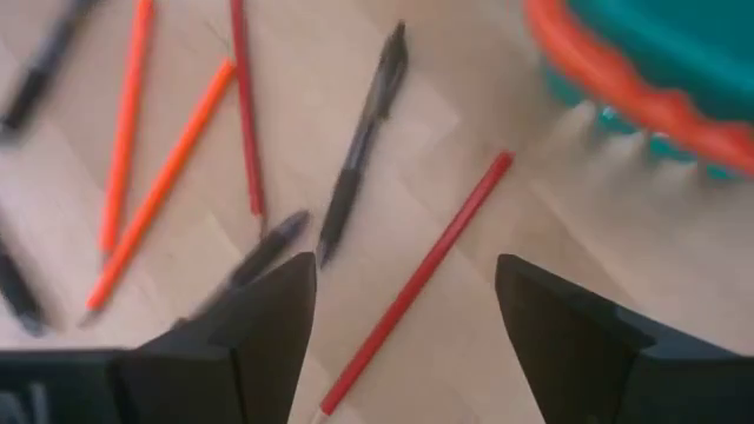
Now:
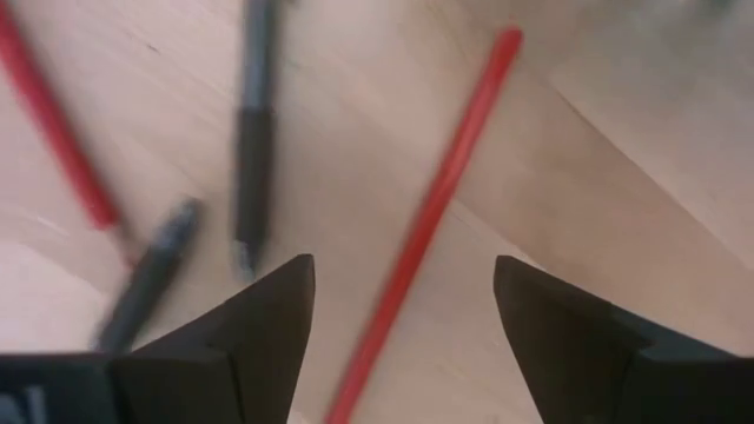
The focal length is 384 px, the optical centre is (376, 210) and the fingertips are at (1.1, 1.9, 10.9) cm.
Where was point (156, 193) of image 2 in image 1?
[287, 205]
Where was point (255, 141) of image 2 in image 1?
[347, 186]
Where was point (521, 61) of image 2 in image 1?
[511, 174]
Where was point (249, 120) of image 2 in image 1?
[347, 175]
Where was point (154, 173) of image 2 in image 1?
[290, 193]
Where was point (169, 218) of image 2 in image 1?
[289, 218]
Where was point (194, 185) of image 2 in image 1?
[309, 204]
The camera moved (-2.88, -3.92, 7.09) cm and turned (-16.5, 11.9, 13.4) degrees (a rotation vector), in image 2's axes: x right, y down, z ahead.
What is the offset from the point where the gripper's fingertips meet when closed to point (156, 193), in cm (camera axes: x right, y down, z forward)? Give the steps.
Same point in image 1: (287, 205)
Lens distortion: small
Without the rotation = (287, 205) rotated by (16.5, -11.9, -13.4) degrees = (180, 121)
Disparity in y = 121 - 193 = -72 px
Pixels from centre = 121 - 210 = -89 px
Depth = (focal length · move down - pixels from centre · move ahead) / disparity = (384 · (-3.92) - (-89) · 7.09) / (-72) = (-1505.28 - (-631.01)) / (-72) = -874.27 / (-72) = 12.1 cm
Right of the camera = (x - centre x) · depth / focal length = (156 - 376) · 12.1 / 384 = -6.9 cm
Down from the camera = (y - centre y) · depth / focal length = (193 - 210) · 12.1 / 384 = -0.5 cm
From the fingertips = (right, down, depth) - fingertips = (-6.9, -0.5, 12.1) - (1.1, 1.9, 10.9) = (-8.0, -2.4, 1.2) cm
Between the fingers? no
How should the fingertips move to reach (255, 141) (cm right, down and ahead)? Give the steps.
Same point in image 1: (347, 186)
Lens distortion: small
Without the rotation = (347, 186) rotated by (16.5, -11.9, -13.4) degrees = (241, 85)
Disparity in y = 85 - 141 = -56 px
Pixels from centre = 85 - 210 = -125 px
Depth = (focal length · move down - pixels from centre · move ahead) / disparity = (384 · (-3.92) - (-125) · 7.09) / (-56) = (-1505.28 - (-886.25)) / (-56) = -619.03 / (-56) = 11.1 cm
Right of the camera = (x - centre x) · depth / focal length = (255 - 376) · 11.1 / 384 = -3.5 cm
Down from the camera = (y - centre y) · depth / focal length = (141 - 210) · 11.1 / 384 = -2.0 cm
From the fingertips = (right, down, depth) - fingertips = (-3.5, -2.0, 11.1) - (1.1, 1.9, 10.9) = (-4.6, -3.9, 0.2) cm
Between the fingers? no
